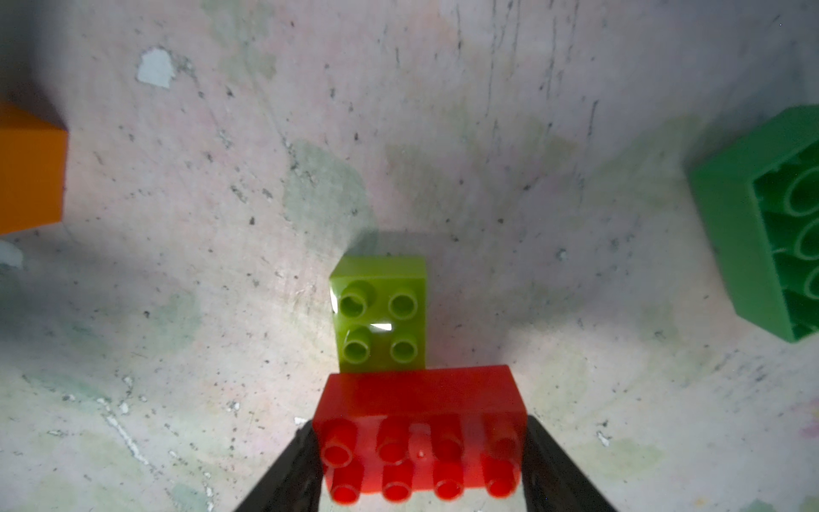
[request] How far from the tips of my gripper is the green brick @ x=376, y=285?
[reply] around 1.9 in
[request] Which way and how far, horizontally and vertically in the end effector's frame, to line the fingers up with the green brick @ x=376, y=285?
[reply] 0.5 in to the left, then 1.8 in up
